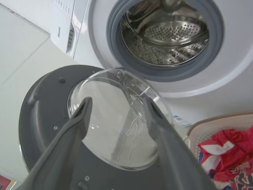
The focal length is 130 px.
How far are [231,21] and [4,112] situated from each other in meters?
1.366

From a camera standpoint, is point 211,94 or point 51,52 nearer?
point 211,94

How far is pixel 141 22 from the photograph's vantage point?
0.756m

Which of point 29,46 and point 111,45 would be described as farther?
point 29,46

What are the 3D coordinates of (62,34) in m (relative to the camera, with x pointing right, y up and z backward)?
(-0.250, 0.233, -0.477)

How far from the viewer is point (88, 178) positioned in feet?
0.719

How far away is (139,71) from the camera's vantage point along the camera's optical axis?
54.6 centimetres

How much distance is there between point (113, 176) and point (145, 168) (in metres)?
0.073

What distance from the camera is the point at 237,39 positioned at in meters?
0.335

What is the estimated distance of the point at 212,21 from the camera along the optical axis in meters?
0.319

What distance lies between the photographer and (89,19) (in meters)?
0.396

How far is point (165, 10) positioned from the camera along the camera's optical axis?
0.672m

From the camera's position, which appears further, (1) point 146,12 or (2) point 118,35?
(1) point 146,12

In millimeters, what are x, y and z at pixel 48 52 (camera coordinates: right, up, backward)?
(-803, 446, -1259)

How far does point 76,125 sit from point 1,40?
158.7 cm

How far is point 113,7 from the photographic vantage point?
35.8 centimetres

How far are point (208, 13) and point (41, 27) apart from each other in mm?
1567
